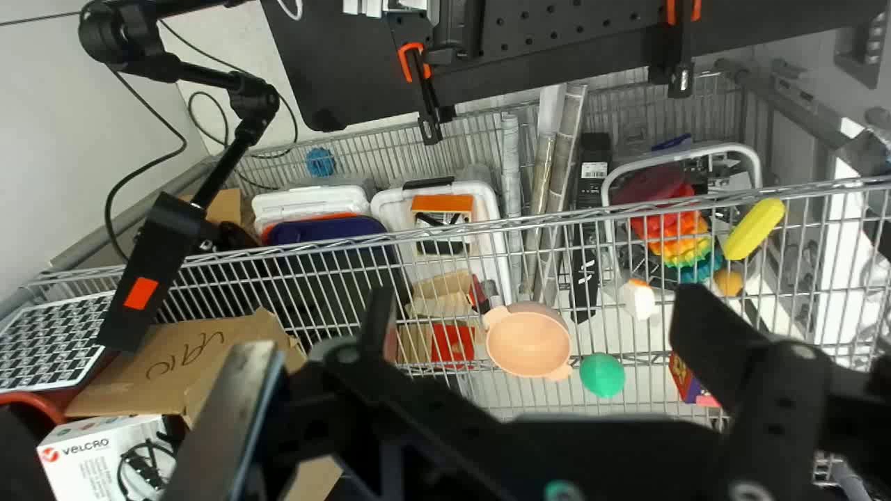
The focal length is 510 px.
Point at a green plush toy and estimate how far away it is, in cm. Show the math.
Position in the image: (602, 374)
Edge pixels: (601, 353), (601, 398)
Size in pixels = 398 - 353 = 45 px
True size: about 6.6 cm
Distance = focal length * true size / size in pixels = 510 * 6.6 / 45 = 74.8 cm
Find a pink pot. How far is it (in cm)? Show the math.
Position in the image: (528, 343)
Edge pixels: (486, 343), (570, 339)
Size in pixels = sqrt((570 - 486)^2 + (343 - 339)^2) = 84 px
True size: about 11.7 cm
Distance = focal length * true size / size in pixels = 510 * 11.7 / 84 = 71.0 cm
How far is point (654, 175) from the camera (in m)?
1.118
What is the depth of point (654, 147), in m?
1.139
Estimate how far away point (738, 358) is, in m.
0.127
